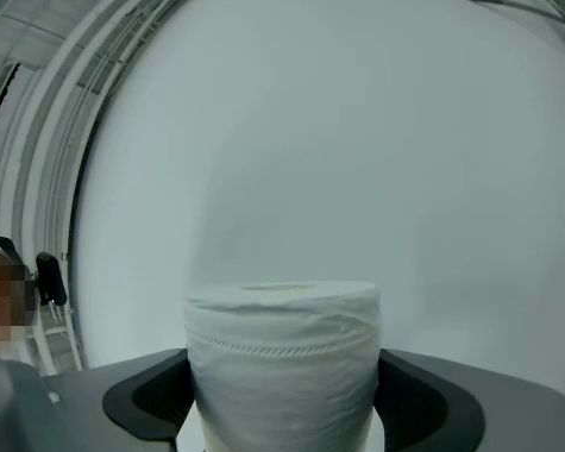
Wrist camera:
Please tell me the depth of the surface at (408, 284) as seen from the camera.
0.174 meters
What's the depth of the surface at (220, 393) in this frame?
0.059 meters
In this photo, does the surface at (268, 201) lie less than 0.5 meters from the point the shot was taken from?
yes
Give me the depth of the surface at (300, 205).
0.217 meters
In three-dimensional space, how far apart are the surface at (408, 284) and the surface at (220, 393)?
0.210 meters
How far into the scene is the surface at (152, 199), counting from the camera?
0.293 meters
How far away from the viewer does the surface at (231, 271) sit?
0.234 meters
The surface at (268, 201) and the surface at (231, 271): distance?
0.106 meters
